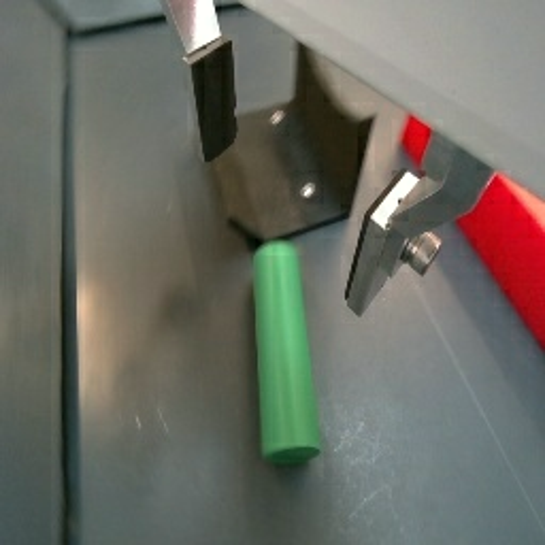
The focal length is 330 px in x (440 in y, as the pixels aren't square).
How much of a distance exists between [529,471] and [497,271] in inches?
4.19

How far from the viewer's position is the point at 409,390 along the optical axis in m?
0.216

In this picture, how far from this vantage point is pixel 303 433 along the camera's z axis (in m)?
0.174

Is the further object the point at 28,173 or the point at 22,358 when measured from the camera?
the point at 28,173

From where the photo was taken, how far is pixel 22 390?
0.189 metres

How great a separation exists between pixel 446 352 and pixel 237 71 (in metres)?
0.295

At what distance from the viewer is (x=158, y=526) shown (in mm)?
182

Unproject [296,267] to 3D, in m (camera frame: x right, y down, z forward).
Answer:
(0.021, -0.003, 0.226)

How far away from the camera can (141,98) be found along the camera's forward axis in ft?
1.125

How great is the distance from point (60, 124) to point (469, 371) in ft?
1.236

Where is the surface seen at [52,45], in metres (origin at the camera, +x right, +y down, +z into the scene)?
(-0.234, -0.186, 0.360)

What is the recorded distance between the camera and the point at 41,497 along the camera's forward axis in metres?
0.173

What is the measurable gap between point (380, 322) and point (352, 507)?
0.311 feet

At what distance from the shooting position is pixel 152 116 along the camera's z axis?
0.331 meters

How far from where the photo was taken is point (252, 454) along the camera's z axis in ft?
0.651

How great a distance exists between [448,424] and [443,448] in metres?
0.012

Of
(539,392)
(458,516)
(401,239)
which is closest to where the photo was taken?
(401,239)

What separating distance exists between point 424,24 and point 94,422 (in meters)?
0.224

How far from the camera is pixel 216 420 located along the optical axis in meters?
0.207

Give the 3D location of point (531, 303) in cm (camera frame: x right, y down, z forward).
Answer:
(18.5, 1.6, 23.0)

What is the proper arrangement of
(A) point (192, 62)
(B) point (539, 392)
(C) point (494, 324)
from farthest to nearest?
(C) point (494, 324) > (B) point (539, 392) > (A) point (192, 62)

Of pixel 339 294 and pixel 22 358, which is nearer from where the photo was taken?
pixel 22 358

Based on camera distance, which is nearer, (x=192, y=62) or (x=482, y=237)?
(x=192, y=62)
